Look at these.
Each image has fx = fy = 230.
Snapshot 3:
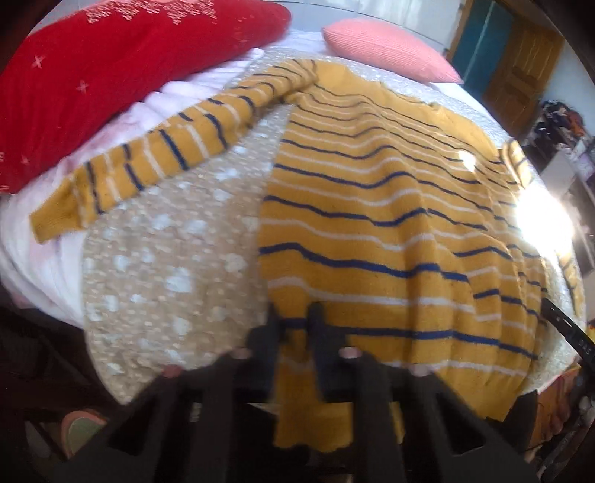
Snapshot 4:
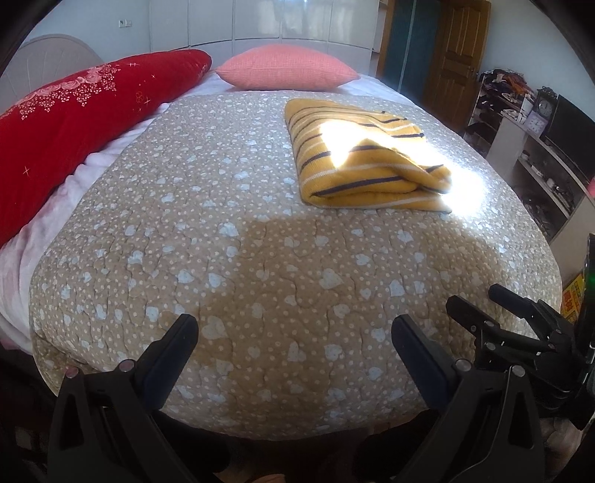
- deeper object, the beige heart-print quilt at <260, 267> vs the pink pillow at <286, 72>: The pink pillow.
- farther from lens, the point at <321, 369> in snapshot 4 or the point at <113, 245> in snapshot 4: The point at <113, 245> in snapshot 4.
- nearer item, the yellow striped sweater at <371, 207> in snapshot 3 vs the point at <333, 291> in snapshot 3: The point at <333, 291> in snapshot 3.
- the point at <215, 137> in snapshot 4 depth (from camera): 13.4 in.
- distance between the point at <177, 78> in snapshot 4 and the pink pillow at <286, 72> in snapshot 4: 14.3 in.
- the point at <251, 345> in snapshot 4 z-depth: 5.7 in.
